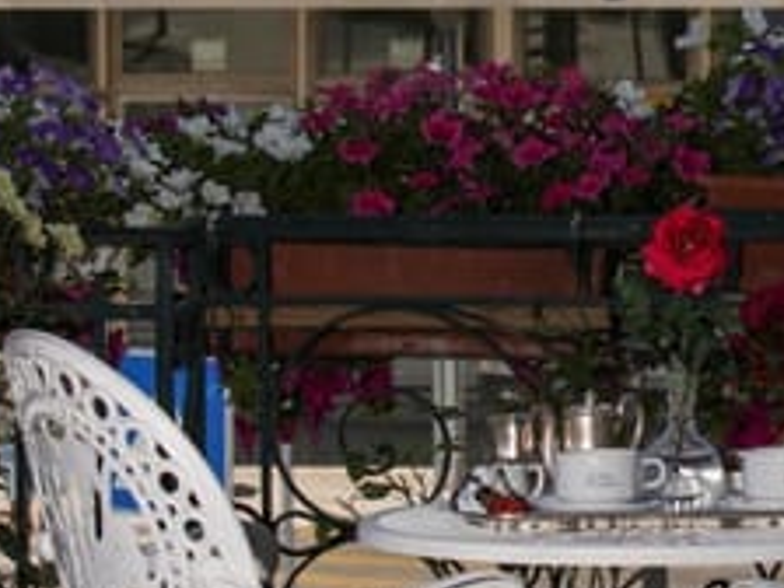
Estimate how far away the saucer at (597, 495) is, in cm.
439.8
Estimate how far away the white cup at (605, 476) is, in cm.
441.8
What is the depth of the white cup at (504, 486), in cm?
461.3
